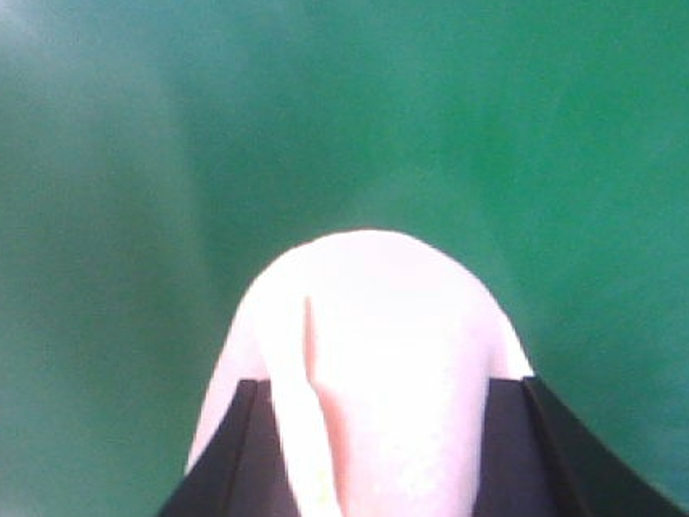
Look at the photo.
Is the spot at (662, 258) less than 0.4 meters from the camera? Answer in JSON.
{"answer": true}
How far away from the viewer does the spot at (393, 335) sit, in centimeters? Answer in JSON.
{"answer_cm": 11.1}
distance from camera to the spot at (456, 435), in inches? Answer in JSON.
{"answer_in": 4.0}
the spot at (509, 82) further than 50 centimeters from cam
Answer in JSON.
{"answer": false}
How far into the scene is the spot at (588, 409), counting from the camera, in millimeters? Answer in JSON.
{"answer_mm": 219}
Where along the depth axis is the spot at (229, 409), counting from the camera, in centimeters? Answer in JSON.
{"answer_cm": 10.7}
